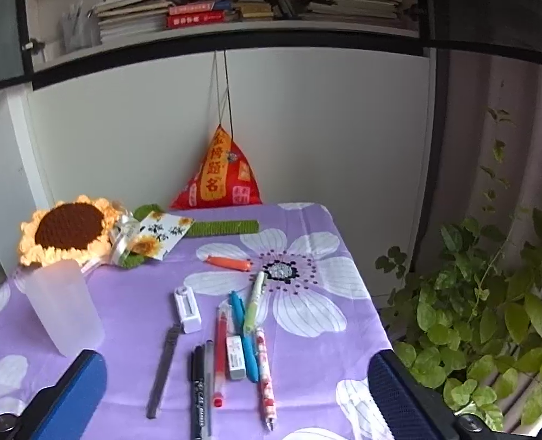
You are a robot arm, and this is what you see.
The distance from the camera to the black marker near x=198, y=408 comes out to twenty-seven centimetres.
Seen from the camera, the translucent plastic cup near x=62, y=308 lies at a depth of twenty-nine centimetres.
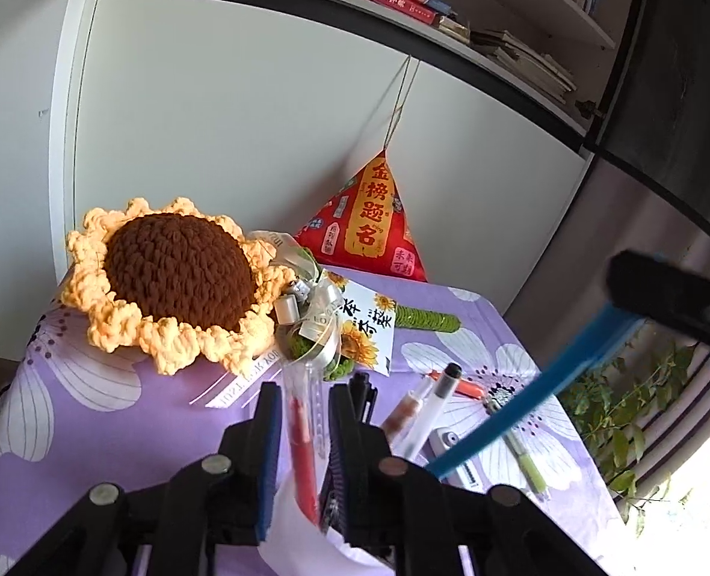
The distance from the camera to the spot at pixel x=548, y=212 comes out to eighty-two centimetres.
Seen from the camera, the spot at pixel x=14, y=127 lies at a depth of thirty-two centimetres.
